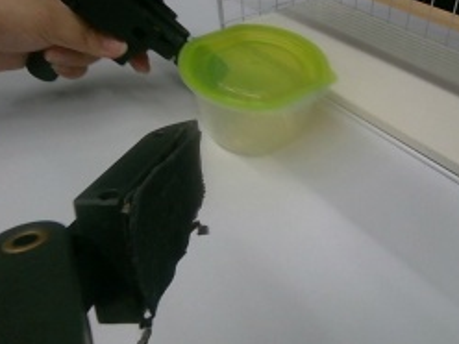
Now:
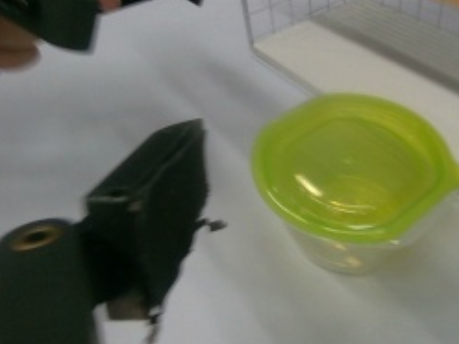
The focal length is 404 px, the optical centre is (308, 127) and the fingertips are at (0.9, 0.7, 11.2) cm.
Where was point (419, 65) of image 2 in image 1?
[370, 49]
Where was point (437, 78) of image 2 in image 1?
[385, 59]
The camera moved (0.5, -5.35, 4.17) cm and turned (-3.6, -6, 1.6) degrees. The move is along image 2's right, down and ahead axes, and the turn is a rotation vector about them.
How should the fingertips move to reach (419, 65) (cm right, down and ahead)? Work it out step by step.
Same point in image 1: (370, 49)
Lens distortion: small
Corrected for the turn = (370, 49) rotated by (3.6, 6, -1.6) degrees = (413, 18)
Parallax in y = 18 - 65 = -47 px
Pixels from centre = 18 - 127 = -109 px
Depth = (focal length · move down - pixels from centre · move ahead) / parallax = (404 · (-5.35) - (-109) · 4.17) / (-47) = (-2161.4 - (-454.53)) / (-47) = -1706.87 / (-47) = 36.3 cm
Right of the camera = (x - centre x) · depth / focal length = (419 - 308) · 36.3 / 404 = 10.0 cm
Down from the camera = (y - centre y) · depth / focal length = (65 - 127) · 36.3 / 404 = -5.6 cm
From the fingertips = (right, down, depth) - fingertips = (10.0, -5.6, 36.3) - (0.9, 0.7, 11.2) = (9.1, -6.3, 25.1) cm
Between the fingers? no
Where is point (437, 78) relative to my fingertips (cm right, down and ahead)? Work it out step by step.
Same point in image 1: (385, 59)
Lens distortion: small
Corrected for the turn = (385, 59) rotated by (3.6, 6, -1.6) degrees = (429, 28)
Parallax in y = 28 - 78 = -50 px
Pixels from centre = 28 - 127 = -99 px
Depth = (focal length · move down - pixels from centre · move ahead) / parallax = (404 · (-5.35) - (-99) · 4.17) / (-50) = (-2161.4 - (-412.83)) / (-50) = -1748.57 / (-50) = 35.0 cm
Right of the camera = (x - centre x) · depth / focal length = (437 - 308) · 35.0 / 404 = 11.2 cm
Down from the camera = (y - centre y) · depth / focal length = (78 - 127) · 35.0 / 404 = -4.2 cm
From the fingertips = (right, down, depth) - fingertips = (11.2, -4.2, 35.0) - (0.9, 0.7, 11.2) = (10.3, -4.9, 23.8) cm
Between the fingers? no
